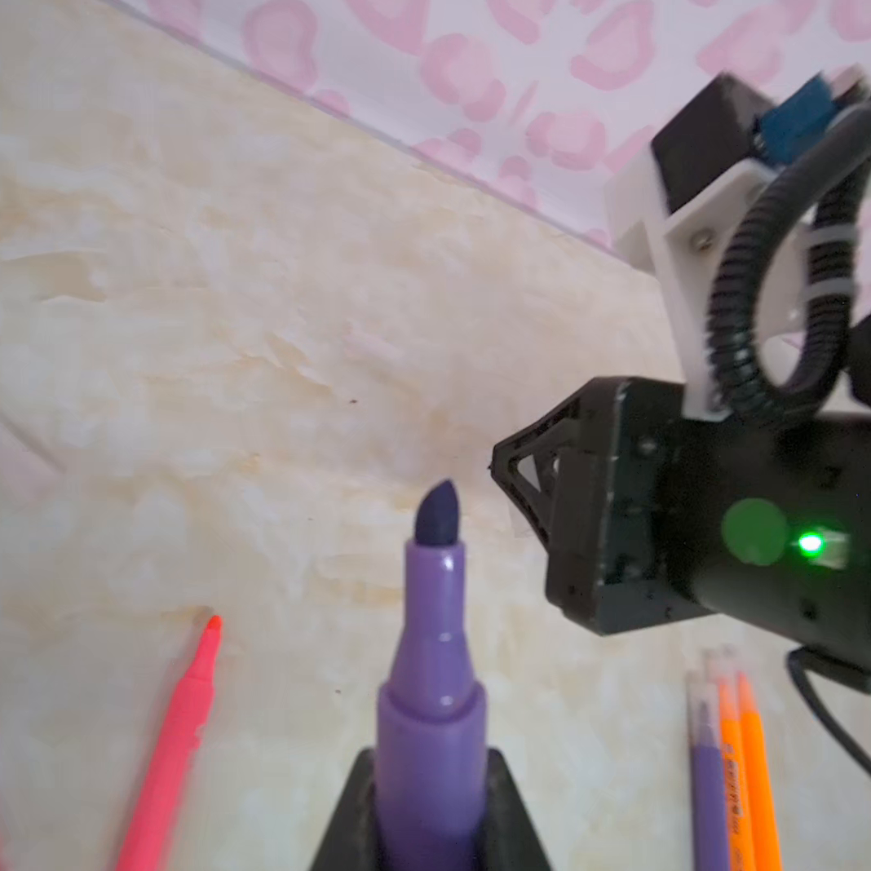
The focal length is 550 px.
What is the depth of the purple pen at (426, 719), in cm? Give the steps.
Real size ≈ 1.3 cm
Endpoints: (378, 719), (485, 719)
Size in pixels = 485 - 378 = 107 px
Distance = focal length · real size / size in pixels = 550 · 1.3 / 107 = 6.7 cm
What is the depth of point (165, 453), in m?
0.258
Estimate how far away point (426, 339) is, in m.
0.372
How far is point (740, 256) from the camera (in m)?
0.121
